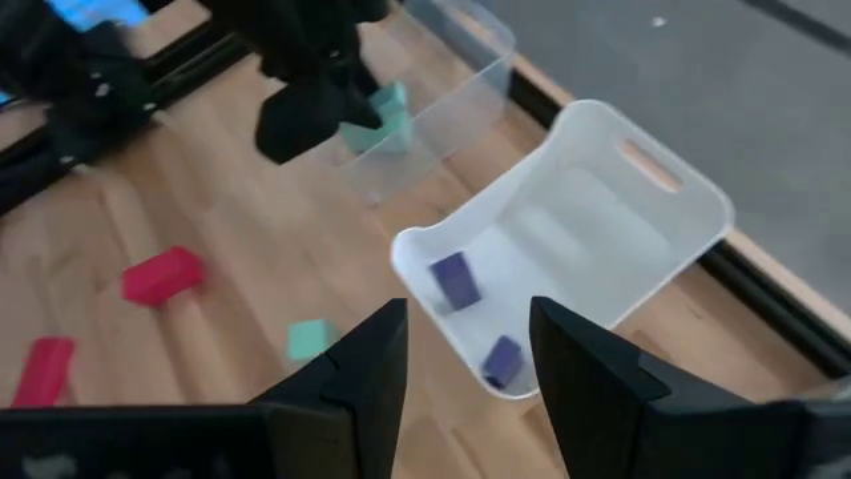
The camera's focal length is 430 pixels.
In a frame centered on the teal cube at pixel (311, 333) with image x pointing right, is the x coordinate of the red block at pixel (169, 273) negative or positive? negative
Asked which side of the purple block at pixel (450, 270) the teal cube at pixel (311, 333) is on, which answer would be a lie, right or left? right
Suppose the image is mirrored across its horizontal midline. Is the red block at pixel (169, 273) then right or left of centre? left
